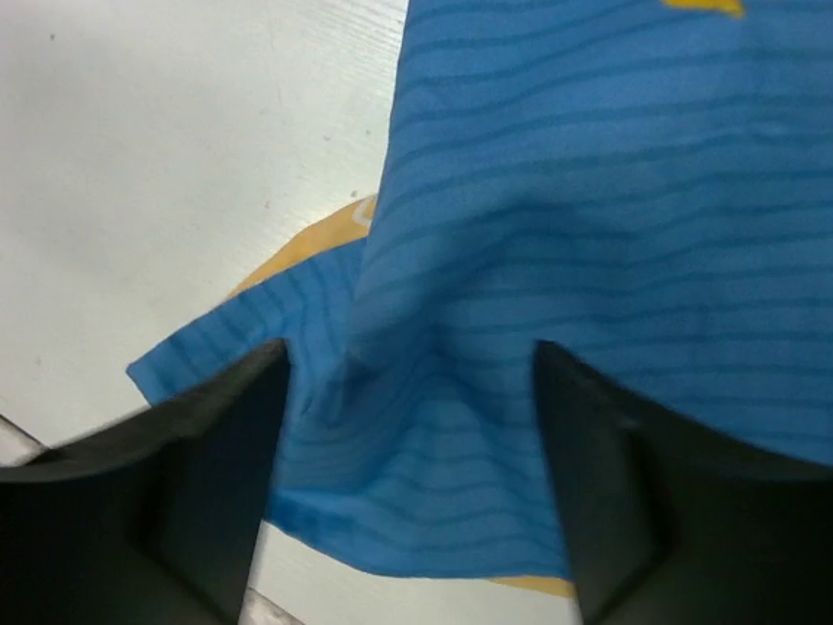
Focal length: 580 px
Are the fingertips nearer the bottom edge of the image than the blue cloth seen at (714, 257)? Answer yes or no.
Yes.
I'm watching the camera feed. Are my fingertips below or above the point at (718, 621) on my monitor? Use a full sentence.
The fingertips appear above the point at (718, 621) in the photo.
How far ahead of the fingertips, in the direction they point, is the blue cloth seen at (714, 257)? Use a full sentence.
Looking down the gripper's axis, the fingertips are behind the blue cloth by 4.6 centimetres.
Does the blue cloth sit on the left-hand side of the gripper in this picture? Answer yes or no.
No.
